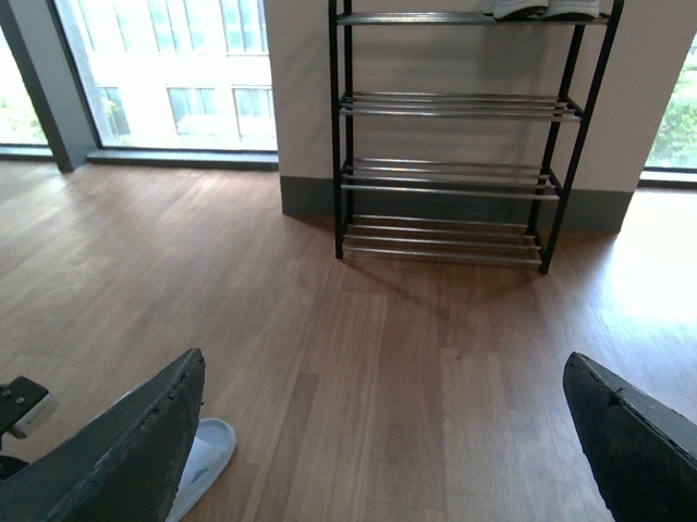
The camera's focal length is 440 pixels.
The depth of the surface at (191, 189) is 1.454 m.
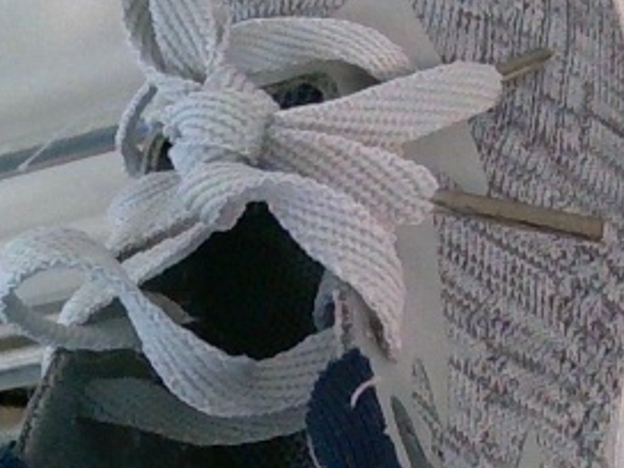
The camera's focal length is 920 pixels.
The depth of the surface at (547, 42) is 0.141 m.
